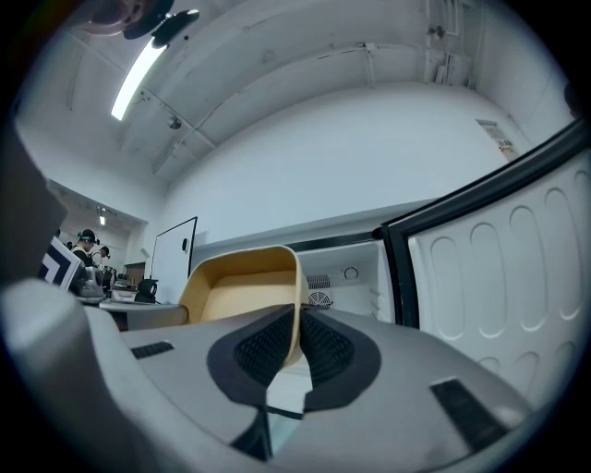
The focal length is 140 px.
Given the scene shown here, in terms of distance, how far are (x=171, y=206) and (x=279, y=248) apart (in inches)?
113.93

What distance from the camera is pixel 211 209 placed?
1328 mm

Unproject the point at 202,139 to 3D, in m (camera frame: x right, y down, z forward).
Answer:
(-1.439, -1.454, 1.666)

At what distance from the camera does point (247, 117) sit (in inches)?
59.65

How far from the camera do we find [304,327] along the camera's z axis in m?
0.09

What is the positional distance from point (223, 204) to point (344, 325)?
1.44 meters

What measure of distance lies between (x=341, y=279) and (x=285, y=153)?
3.692 ft

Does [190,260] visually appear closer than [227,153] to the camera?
Yes

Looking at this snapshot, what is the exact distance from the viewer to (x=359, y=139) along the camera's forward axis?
894mm

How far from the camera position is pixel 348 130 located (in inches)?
37.49

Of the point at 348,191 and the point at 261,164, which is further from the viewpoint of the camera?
the point at 261,164

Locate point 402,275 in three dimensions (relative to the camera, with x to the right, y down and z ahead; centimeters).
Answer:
(16.9, 6.6, 18.6)

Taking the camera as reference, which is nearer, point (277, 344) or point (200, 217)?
point (277, 344)

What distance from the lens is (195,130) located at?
4.822 feet

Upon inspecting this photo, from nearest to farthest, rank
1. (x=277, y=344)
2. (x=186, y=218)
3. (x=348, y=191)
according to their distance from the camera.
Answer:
(x=277, y=344), (x=348, y=191), (x=186, y=218)

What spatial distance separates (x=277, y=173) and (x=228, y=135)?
145.8 centimetres

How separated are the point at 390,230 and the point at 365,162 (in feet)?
2.76

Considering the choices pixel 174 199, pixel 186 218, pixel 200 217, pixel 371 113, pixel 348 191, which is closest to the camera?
pixel 348 191

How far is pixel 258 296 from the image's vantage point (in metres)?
0.15

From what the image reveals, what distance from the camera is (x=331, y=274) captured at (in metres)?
0.47

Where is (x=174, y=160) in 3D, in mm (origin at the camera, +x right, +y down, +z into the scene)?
(-2277, -1393, 1944)

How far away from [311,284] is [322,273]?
5.5 cm

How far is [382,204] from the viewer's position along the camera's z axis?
2.381 ft
